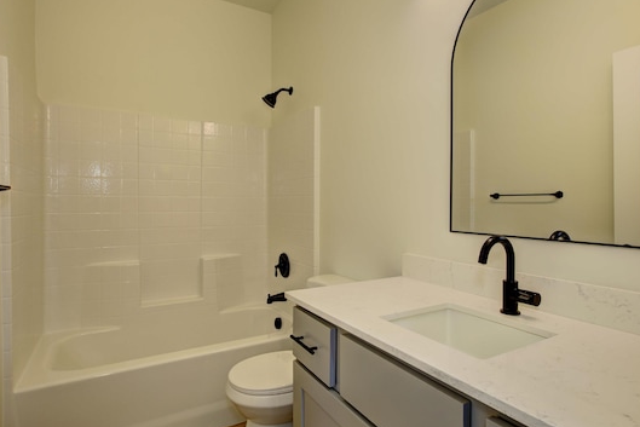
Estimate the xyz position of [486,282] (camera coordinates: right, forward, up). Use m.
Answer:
(0.56, 1.16, -0.23)

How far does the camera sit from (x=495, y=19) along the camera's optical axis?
1.18 meters

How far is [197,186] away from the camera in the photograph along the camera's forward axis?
2.67m

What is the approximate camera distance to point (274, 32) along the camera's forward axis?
113 inches

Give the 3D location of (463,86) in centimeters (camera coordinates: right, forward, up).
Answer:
(54, 128, 48)

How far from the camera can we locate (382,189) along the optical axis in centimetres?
167

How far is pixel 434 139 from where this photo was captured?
139cm

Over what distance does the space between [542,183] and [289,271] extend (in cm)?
183

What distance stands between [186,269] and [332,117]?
62.2 inches

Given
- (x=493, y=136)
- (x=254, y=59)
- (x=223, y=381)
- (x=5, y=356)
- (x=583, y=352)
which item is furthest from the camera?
(x=254, y=59)

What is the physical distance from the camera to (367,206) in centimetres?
178

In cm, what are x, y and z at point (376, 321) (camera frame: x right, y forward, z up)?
(15, 93, -29)

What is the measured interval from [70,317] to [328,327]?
2078 mm

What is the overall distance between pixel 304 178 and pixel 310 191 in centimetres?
13

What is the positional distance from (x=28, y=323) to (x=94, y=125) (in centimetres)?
128

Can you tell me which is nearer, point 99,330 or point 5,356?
point 5,356

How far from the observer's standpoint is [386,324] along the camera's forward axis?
2.98ft

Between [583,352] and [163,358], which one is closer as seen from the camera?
[583,352]

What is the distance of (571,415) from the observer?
1.69 ft

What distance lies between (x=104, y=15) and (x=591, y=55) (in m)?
2.80

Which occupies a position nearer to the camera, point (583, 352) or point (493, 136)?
point (583, 352)

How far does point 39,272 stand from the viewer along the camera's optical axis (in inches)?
83.3

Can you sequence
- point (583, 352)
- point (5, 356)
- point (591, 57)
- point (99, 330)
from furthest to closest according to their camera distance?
point (99, 330) > point (5, 356) > point (591, 57) > point (583, 352)
